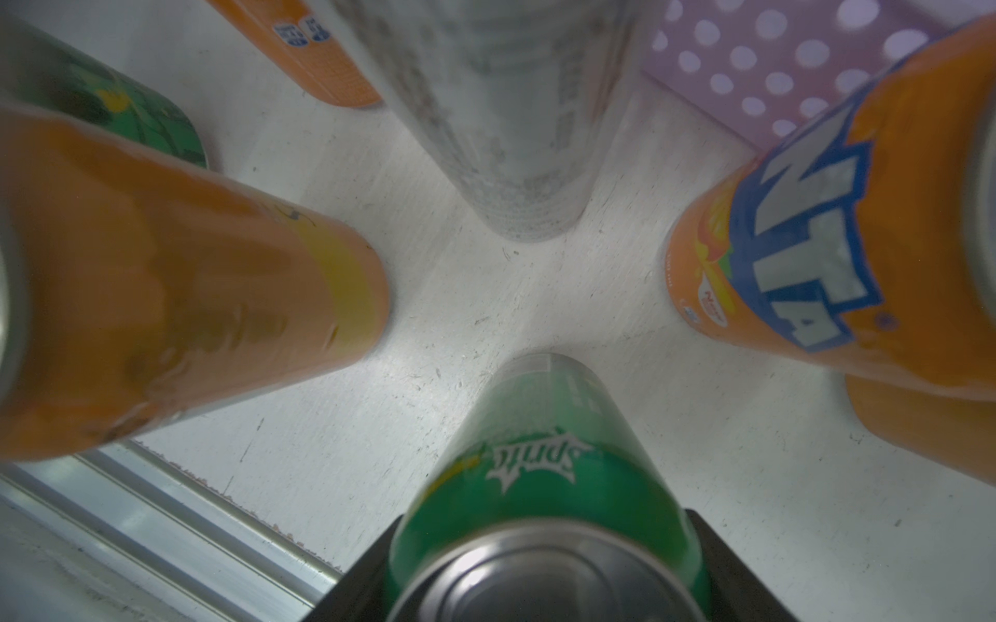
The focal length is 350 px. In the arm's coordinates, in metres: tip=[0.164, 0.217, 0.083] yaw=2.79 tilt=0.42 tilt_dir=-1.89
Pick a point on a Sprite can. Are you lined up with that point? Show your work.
Sprite can: pixel (543, 485)
Going straight down, the gripper lands at: (526, 430)
Gap right in the picture ≈ 0.003 m
Gap up in the picture ≈ 0.026 m (measured in the arm's xy plane; from this camera angle, the point appears below the landing spot)
Picture right, in the arm's axes = (cos(yaw), sin(yaw)) = (cos(2.79), sin(2.79)) = (-0.939, 0.344)
Picture up, in the arm's axes = (-sin(yaw), cos(yaw)) = (-0.344, -0.939)
Move = gap right × picture right + gap up × picture up = 0.003 × (-0.939, 0.344) + 0.026 × (-0.344, -0.939) = (-0.012, -0.023) m
Goal = tip + move = (0.164, 0.217) + (-0.012, -0.023) = (0.152, 0.194) m
Distance to move = √((-0.012)² + (-0.023)²) = 0.026 m
Lined up (within 0.02 m)? 0.026 ≥ 0.02, so no
